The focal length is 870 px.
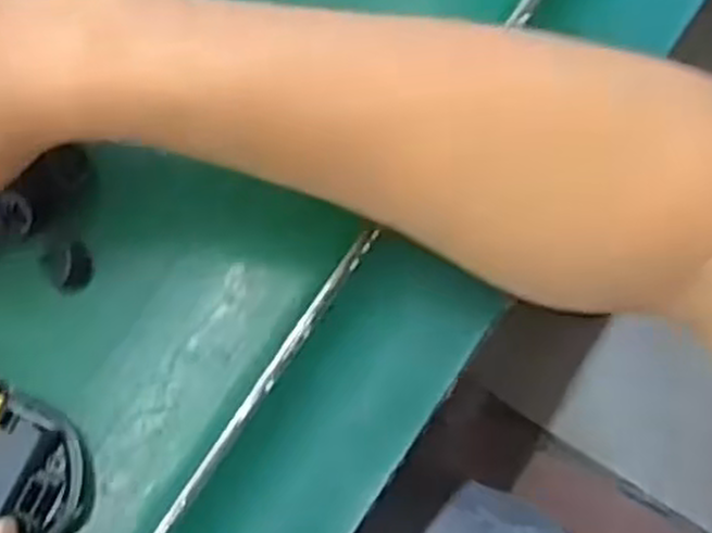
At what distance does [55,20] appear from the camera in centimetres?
24.4

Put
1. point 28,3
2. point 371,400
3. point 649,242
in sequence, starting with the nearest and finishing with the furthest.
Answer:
1. point 28,3
2. point 649,242
3. point 371,400

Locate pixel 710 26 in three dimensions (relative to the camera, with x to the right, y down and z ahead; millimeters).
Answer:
(435, -299, 1223)

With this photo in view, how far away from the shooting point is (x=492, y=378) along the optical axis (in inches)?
43.15

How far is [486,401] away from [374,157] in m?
0.870

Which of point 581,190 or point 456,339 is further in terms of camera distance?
point 456,339

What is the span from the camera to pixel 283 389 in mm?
308

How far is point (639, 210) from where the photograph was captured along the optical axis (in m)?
0.270

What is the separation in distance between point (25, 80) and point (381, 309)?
14.3cm

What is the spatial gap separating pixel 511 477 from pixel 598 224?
2.683 ft

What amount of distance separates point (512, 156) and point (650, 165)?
37 millimetres

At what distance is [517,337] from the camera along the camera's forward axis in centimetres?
108.9

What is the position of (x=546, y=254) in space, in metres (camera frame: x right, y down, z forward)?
(0.058, -0.003, 0.289)

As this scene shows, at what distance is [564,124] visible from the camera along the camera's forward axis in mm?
259

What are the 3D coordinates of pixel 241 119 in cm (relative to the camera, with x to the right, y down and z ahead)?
(-3.4, -4.2, 25.3)

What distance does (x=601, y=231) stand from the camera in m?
0.279

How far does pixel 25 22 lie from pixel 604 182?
0.565 feet

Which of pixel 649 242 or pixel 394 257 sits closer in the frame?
pixel 649 242

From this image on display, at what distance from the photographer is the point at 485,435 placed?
1.066m

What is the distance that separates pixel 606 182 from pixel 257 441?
139 mm

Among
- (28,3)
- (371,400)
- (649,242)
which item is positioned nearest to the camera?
(28,3)

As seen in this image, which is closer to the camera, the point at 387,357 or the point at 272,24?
the point at 272,24

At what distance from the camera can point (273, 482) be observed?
299mm
